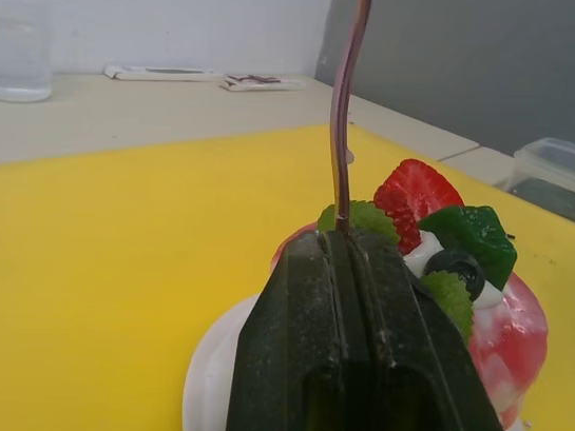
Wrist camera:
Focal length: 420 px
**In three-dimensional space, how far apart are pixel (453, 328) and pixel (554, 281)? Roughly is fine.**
26 centimeters

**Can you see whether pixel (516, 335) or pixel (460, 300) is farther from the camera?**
pixel (516, 335)

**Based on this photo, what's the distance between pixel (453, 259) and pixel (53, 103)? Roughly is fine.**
45 centimeters

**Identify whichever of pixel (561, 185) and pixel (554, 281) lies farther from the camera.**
pixel (561, 185)

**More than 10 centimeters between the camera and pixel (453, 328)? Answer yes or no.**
no

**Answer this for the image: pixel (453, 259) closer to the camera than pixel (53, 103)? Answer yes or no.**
yes

